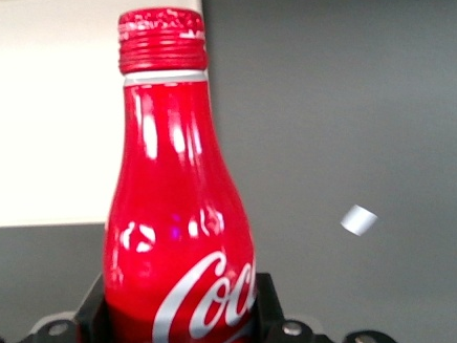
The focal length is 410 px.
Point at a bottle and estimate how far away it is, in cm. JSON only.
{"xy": [178, 252], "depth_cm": 11.4}
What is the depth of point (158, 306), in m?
0.115
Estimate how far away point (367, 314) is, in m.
0.442
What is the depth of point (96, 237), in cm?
47.3
